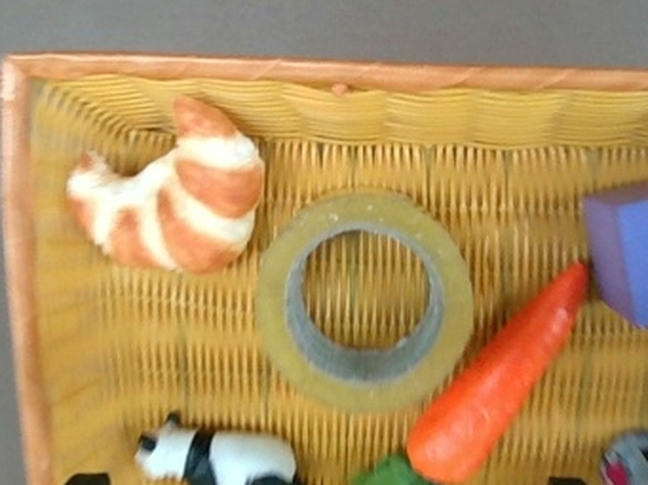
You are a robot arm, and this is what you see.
[request] Drawing a vertical line through the croissant, how many of the tape and the croissant lie strictly to its right in the picture: one or none?
A: one
B: none
[reply] A: one
[request] Taking the top-left corner as the origin, which would have the minimum y pixel coordinate, the croissant or the tape?
A: the croissant
B: the tape
[reply] A: the croissant
[request] Making a two-panel strip of the tape and the croissant arranged as they are in the photo, which panel goes on the left, the tape or the croissant?
A: the croissant
B: the tape
[reply] A: the croissant
[request] For a close-range photo scan at the same distance, which of the yellow woven tray at (496, 149) or the tape would take more shots to cover completely?
A: the tape
B: the yellow woven tray
[reply] B: the yellow woven tray
[request] If the tape were set centered on the yellow woven tray at (496, 149), would some of the yellow woven tray at (496, 149) still show around it when seen from above?
A: no
B: yes
[reply] B: yes
[request] Moving your eyes upward from the bottom of the picture, which do you hit first: the croissant or the tape?
A: the croissant
B: the tape
[reply] B: the tape
